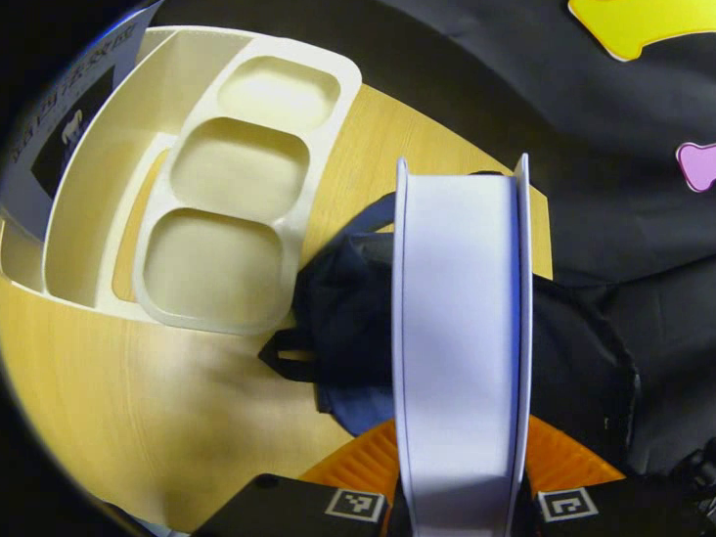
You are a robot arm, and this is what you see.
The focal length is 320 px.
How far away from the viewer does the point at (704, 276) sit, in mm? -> 386mm
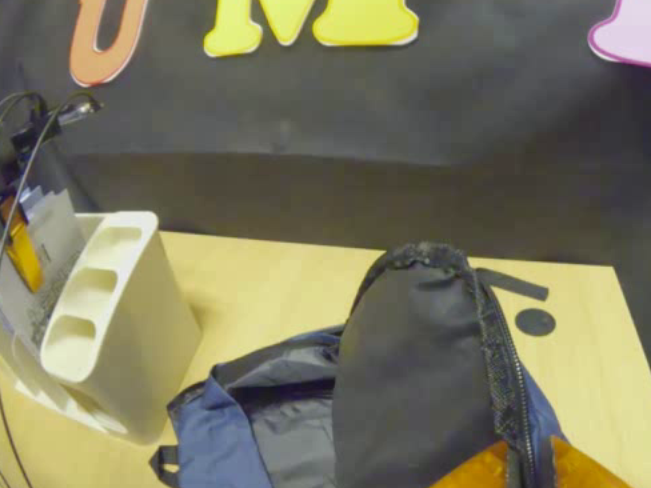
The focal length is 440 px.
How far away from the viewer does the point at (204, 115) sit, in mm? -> 723mm
